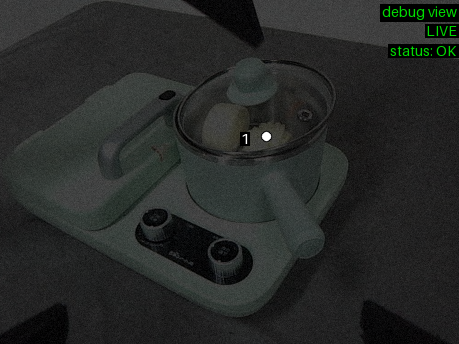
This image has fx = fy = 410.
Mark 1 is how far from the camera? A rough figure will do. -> Around 42 cm.
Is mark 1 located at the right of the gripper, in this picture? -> Yes.
